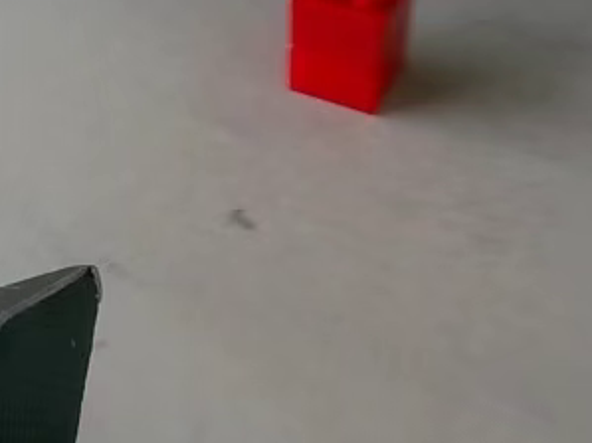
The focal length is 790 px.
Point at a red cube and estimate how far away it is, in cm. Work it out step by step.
Position in the image: (351, 26)
Edges: (287, 17), (406, 34)
Apparent size = sqrt((406 - 287)^2 + (34 - 17)^2) = 120 px
Actual size: about 3.9 cm
Distance from the camera = focal length * actual size / apparent size = 790 * 3.9 / 120 = 25.7 cm
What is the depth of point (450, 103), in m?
0.255
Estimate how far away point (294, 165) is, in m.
0.236
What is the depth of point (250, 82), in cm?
26.0
